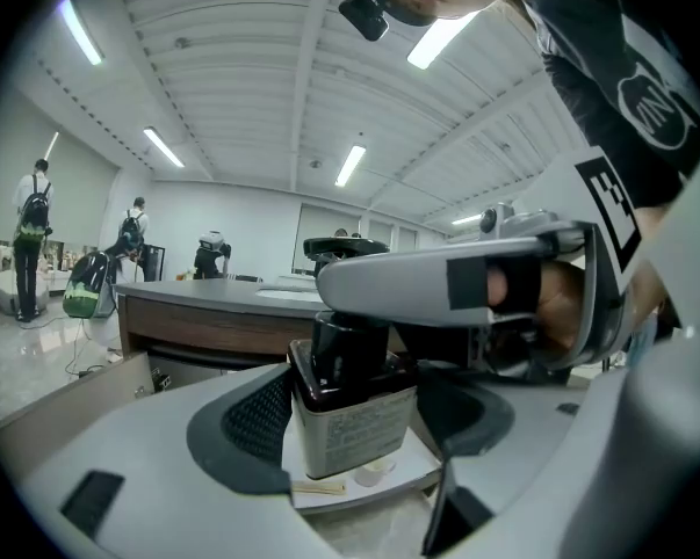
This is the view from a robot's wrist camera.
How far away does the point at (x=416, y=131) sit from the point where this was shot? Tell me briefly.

Depth: 6.1 feet.

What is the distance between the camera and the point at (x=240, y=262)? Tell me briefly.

Roughly 11.5 feet from the viewpoint.

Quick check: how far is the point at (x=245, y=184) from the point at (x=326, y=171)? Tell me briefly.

Approximately 6.1 feet.

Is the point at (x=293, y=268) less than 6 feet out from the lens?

No.

